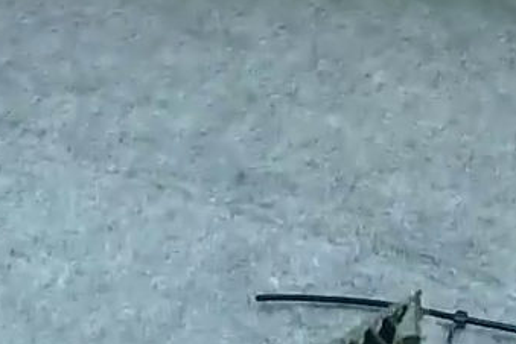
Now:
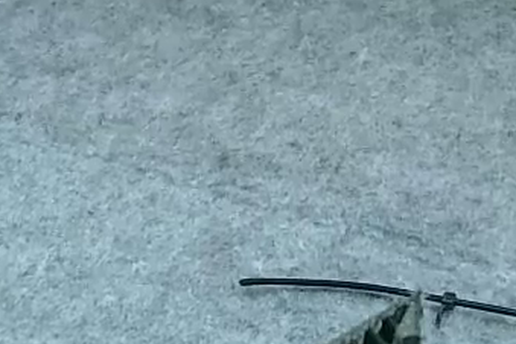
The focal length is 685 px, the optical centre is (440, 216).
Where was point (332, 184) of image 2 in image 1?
[347, 204]
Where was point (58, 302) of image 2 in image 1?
[78, 314]
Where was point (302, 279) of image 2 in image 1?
[317, 295]
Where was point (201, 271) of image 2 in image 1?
[218, 287]
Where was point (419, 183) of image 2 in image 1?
[432, 203]
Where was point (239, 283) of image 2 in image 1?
[255, 299]
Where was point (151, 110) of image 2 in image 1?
[171, 128]
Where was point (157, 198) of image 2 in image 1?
[176, 214]
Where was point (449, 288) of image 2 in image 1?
[461, 306]
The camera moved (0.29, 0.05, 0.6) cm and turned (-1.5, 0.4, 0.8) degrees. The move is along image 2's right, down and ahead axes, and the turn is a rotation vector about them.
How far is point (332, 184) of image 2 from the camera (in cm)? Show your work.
Same point in image 1: (347, 204)
Lens distortion: small
With the camera's turn undone = (347, 204) rotated by (1.5, -0.4, -0.8) degrees = (342, 187)
Parallax in x = 342 − 332 = 10 px
Pixels from centre = 342 − 440 = -98 px
Depth = (focal length × move right − pixels from centre × move ahead) / parallax = (685 × 0.29 − (-98) × 0.6) / 10 = (198.65 − (-58.8)) / 10 = 257.45 / 10 = 25.7 cm
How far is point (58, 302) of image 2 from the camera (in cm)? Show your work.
Same point in image 1: (78, 314)
Lens distortion: small
With the camera's turn undone = (78, 314) rotated by (1.5, -0.4, -0.8) degrees = (74, 301)
Parallax in x = 74 − 58 = 16 px
Pixels from centre = 74 − 440 = -366 px
Depth = (focal length × move right − pixels from centre × move ahead) / parallax = (685 × 0.29 − (-366) × 0.6) / 16 = (198.65 − (-219.6)) / 16 = 418.25 / 16 = 26.1 cm
